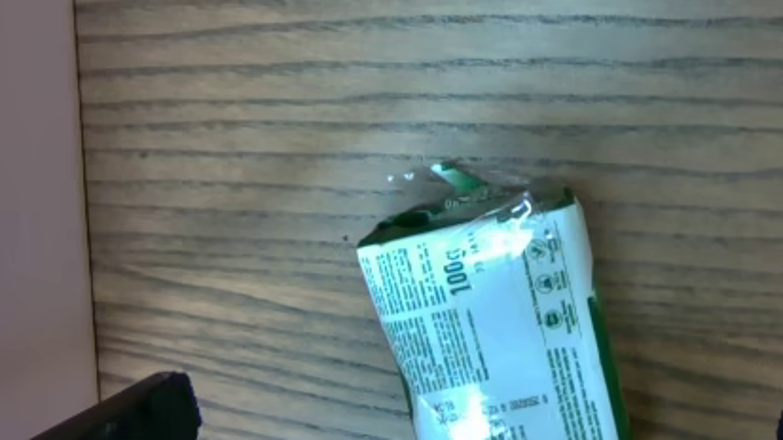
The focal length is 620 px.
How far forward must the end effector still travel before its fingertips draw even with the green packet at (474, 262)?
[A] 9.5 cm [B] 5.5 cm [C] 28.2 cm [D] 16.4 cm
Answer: [B] 5.5 cm
